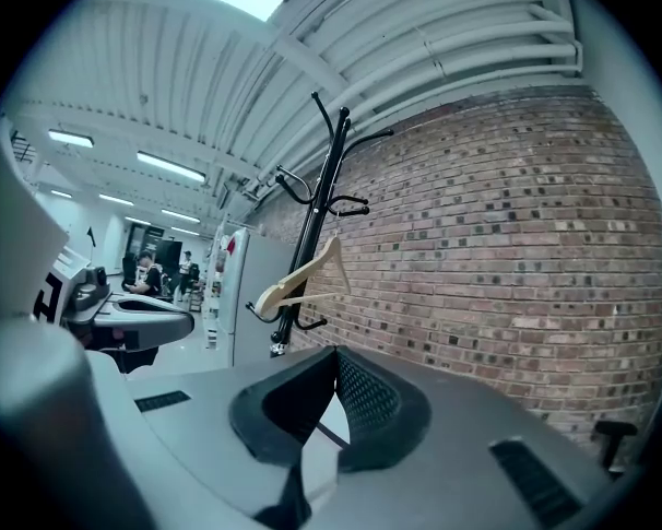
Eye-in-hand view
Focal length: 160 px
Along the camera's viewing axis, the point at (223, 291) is 54.7 inches out.
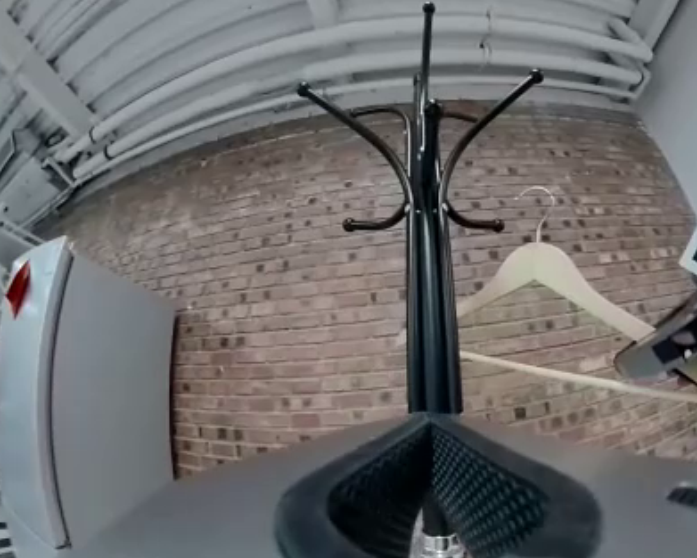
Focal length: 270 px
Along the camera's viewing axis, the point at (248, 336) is 41.5 inches out.
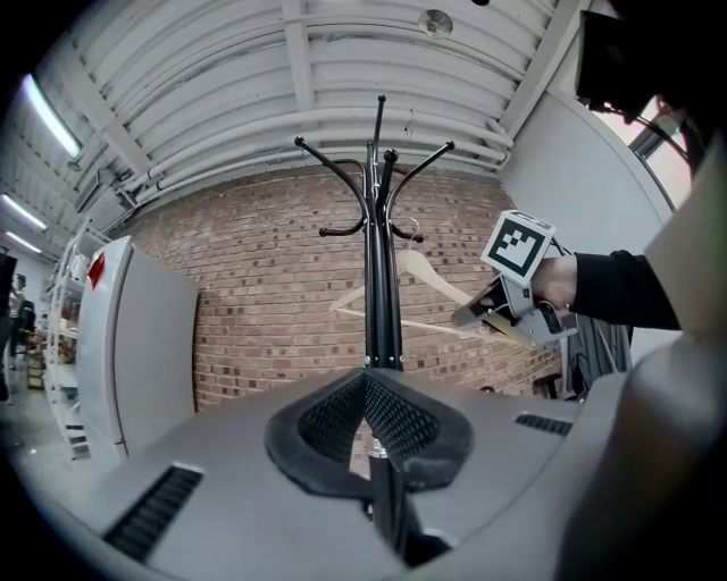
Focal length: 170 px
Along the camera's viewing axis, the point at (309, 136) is 38.9 inches out.
